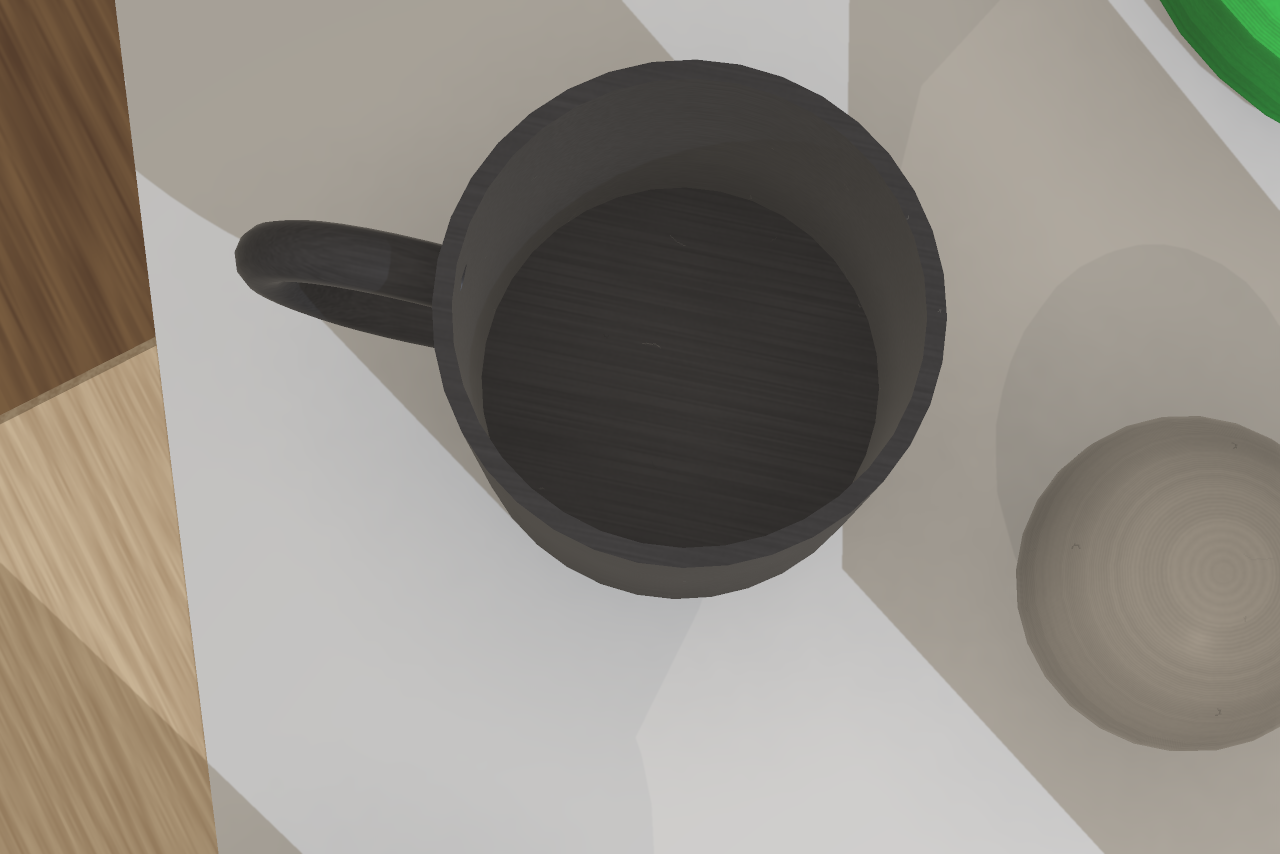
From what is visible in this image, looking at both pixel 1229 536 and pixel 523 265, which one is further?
pixel 523 265

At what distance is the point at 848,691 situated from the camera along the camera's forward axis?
46.5 centimetres

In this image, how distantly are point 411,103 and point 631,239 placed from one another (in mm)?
49

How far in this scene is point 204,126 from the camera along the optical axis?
477 mm

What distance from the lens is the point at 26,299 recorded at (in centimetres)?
109.7

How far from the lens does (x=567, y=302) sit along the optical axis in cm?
46.9

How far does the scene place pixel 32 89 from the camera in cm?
110.8

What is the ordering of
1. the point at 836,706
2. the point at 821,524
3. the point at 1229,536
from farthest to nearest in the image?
the point at 836,706, the point at 1229,536, the point at 821,524

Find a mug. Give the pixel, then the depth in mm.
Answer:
(660, 320), 469 mm

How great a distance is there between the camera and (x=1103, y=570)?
41.7 centimetres

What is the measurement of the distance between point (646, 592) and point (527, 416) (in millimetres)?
39

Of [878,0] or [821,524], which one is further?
[878,0]

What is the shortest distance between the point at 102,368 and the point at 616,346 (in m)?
0.09

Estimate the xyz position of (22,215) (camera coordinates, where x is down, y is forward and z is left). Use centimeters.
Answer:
(-9.0, 110.2, 26.3)

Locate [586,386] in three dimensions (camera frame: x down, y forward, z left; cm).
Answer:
(-0.7, 46.7, 1.0)

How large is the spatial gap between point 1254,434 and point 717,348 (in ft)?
0.32

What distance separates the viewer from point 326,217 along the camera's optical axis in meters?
0.47

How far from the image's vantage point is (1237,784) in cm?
46.3
